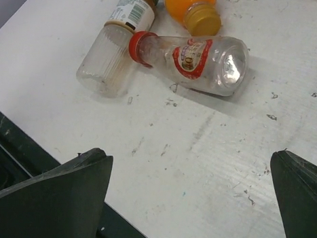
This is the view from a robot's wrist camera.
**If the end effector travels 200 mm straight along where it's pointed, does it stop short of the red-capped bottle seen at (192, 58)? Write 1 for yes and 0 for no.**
0

